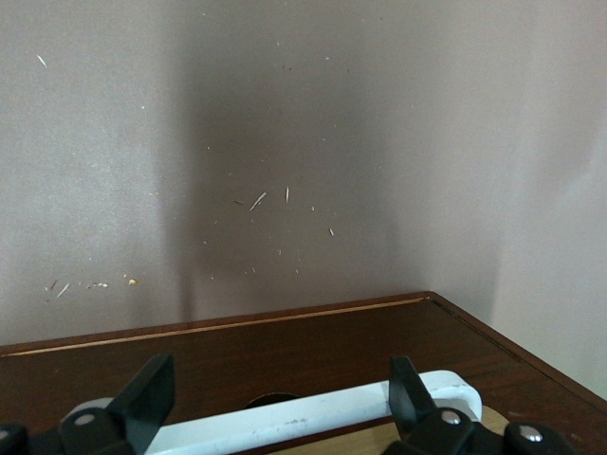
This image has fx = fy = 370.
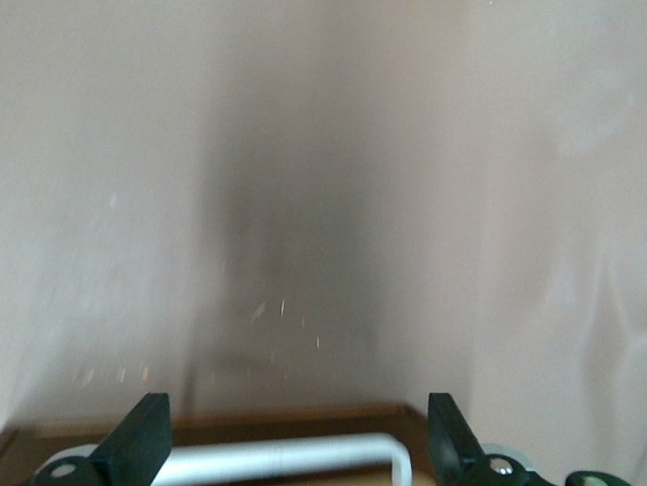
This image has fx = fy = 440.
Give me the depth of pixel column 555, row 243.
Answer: approximately 20.2 in
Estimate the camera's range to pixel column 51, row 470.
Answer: approximately 4.2 in
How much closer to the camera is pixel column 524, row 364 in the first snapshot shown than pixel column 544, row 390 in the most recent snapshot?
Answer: 10.8 in
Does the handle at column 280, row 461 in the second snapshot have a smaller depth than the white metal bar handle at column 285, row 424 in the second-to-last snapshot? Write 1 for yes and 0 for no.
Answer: 0
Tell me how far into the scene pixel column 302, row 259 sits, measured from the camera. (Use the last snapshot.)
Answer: approximately 16.2 in
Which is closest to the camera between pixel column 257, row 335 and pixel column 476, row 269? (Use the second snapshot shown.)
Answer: pixel column 257, row 335
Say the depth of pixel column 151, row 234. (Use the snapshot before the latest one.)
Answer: approximately 10.0 in
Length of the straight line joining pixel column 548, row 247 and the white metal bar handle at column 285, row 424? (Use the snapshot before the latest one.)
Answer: approximately 14.1 in
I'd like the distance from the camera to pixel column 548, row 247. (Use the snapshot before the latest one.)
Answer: approximately 14.8 in
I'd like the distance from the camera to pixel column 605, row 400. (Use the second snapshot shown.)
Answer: approximately 21.3 in
